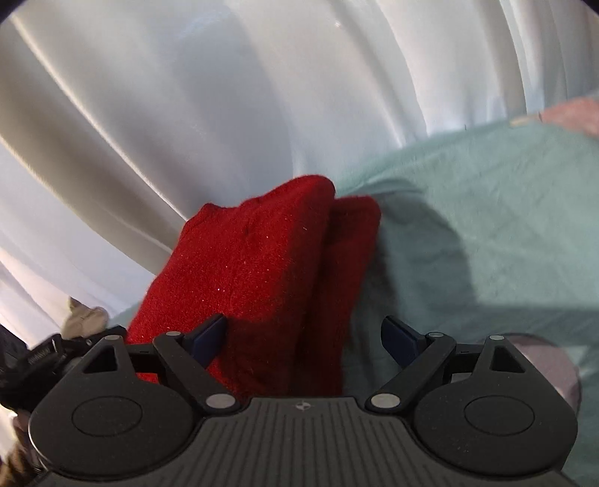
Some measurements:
The camera sees the spot at pixel column 474, row 197 at a depth of 21.0 centimetres.
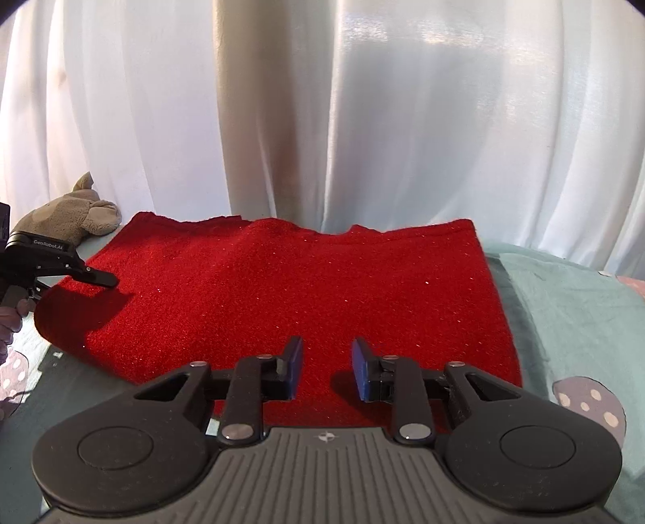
The camera sees the spot at pixel column 377, row 223 at a depth of 45.0 centimetres.
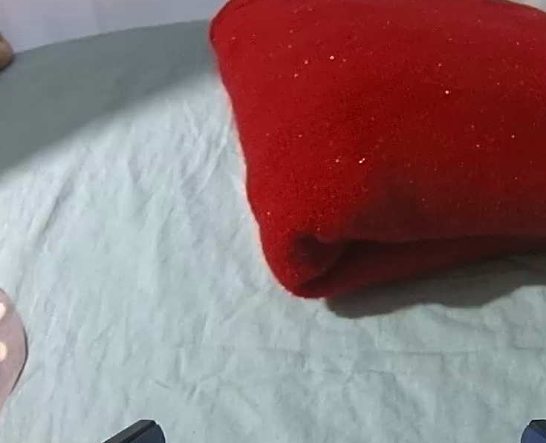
The camera sees the spot at pixel column 8, row 151 at a depth of 44.2 centimetres.
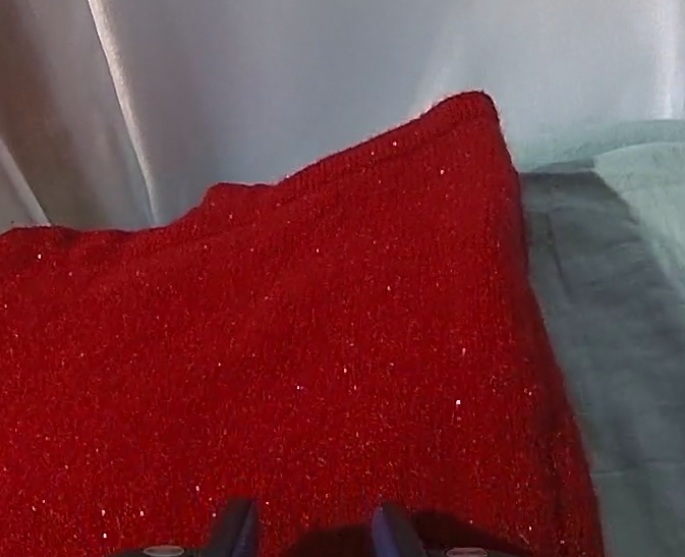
The camera sees the spot at pixel column 669, row 252 at a depth of 29.7 centimetres.
